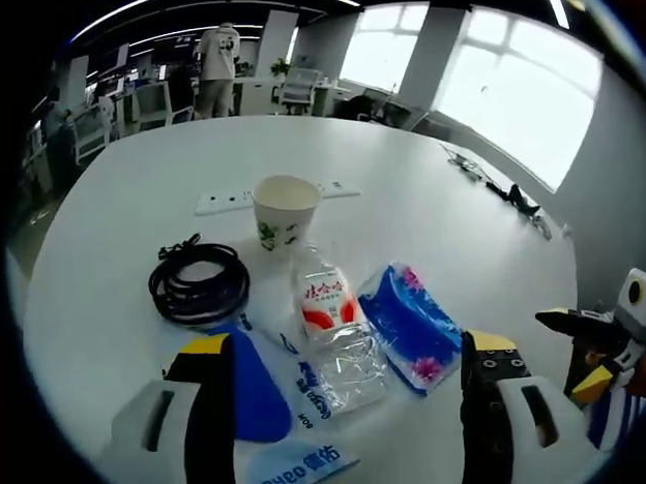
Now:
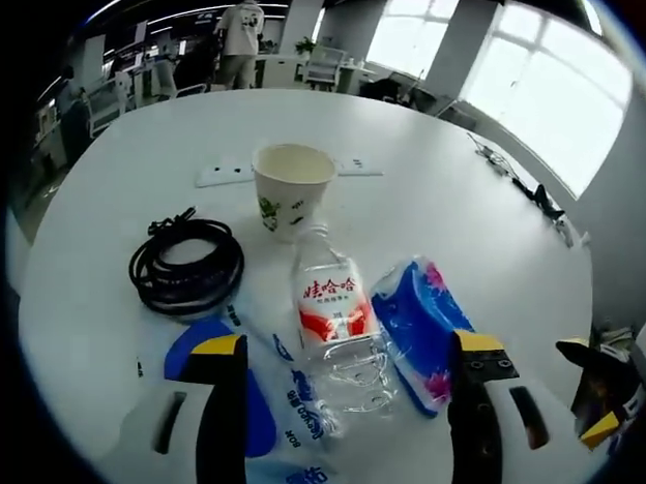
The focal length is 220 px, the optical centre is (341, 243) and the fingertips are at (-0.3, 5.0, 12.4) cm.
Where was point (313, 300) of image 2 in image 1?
[312, 300]
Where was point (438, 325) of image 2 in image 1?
[419, 318]
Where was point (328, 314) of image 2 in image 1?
[325, 309]
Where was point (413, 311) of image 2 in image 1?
[395, 308]
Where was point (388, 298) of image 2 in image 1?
[372, 298]
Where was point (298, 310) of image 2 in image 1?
[301, 310]
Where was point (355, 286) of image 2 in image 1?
[343, 287]
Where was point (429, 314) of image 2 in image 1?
[409, 310]
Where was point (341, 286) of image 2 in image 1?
[332, 288]
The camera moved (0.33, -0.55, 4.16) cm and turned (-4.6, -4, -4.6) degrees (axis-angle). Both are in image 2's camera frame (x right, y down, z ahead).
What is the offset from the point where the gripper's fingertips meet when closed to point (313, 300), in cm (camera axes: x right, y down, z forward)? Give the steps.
Same point in image 1: (312, 300)
Lens distortion: small
With the camera's turn undone = (312, 300) rotated by (4.6, 4, 4.6) degrees = (324, 279)
Shift in y = 279 − 300 = -21 px
Pixels from centre = 279 − 243 = 36 px
Depth = (focal length × move down − pixels from centre × move ahead) / shift = (220 × (-0.55) − 36 × 4.16) / (-21) = (-121 − 149.76) / (-21) = -270.76 / (-21) = 12.9 cm
Right of the camera = (x − centre x) × depth / focal length = (313 − 341) × 12.9 / 220 = -1.6 cm
Down from the camera = (y − centre y) × depth / focal length = (300 − 243) × 12.9 / 220 = 3.3 cm
Offset = (right, down, depth) − fingertips = (-1.6, 3.3, 12.9) − (-0.3, 5.0, 12.4) = (-1.3, -1.7, 0.5) cm
Between the fingers? maybe
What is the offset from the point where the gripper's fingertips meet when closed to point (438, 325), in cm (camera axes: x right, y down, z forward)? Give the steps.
Same point in image 1: (419, 318)
Lens distortion: too large to triangulate
Estimated depth ≈ 16.6 cm
Right of the camera ≈ 8.3 cm
Down from the camera ≈ 7.0 cm
Offset = (right, down, depth) − fingertips = (8.3, 7.0, 16.6) − (-0.3, 5.0, 12.4) = (8.6, 2.0, 4.2) cm
Between the fingers? no
